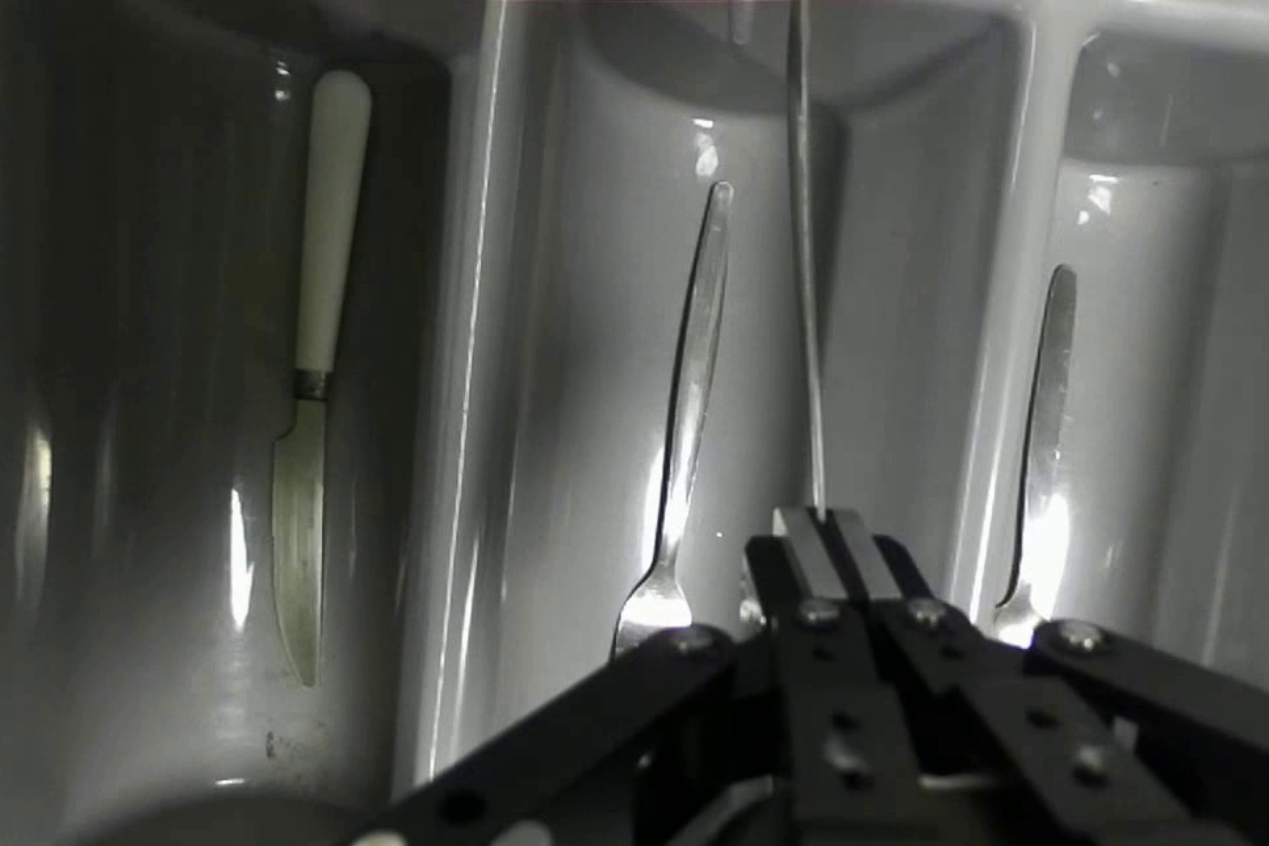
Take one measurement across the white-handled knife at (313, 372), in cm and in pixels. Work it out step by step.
True size ≈ 19.0 cm
Edges: (287, 651), (342, 71)
Apparent size = sqrt((342 - 287)^2 + (651 - 71)^2) = 583 px
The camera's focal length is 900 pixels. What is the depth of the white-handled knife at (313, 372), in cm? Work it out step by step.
Depth = focal length * true size / apparent size = 900 * 19.0 / 583 = 29.3 cm
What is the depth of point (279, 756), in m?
0.306
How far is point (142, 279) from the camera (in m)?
0.263
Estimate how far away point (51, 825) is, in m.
0.257
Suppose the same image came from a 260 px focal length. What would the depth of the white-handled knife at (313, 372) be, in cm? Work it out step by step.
Depth = focal length * true size / apparent size = 260 * 19.0 / 583 = 8.5 cm
